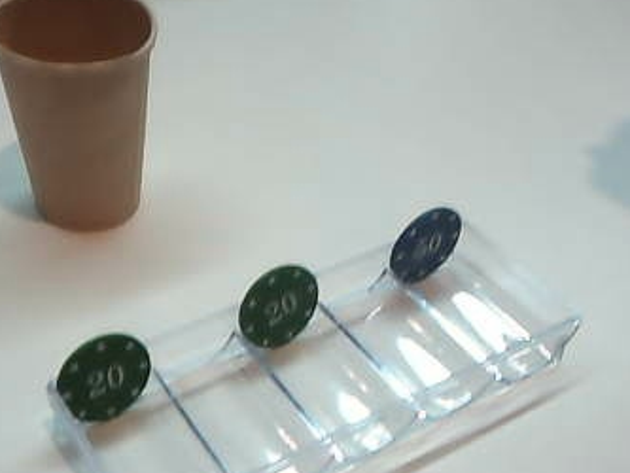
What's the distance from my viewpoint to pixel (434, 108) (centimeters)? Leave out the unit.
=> 53
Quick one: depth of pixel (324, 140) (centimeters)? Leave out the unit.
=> 49
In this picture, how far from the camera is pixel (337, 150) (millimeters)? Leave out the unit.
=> 485
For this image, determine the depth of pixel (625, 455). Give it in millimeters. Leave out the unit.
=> 344
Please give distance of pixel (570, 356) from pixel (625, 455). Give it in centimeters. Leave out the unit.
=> 5
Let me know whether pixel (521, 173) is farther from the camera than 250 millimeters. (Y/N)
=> Y.
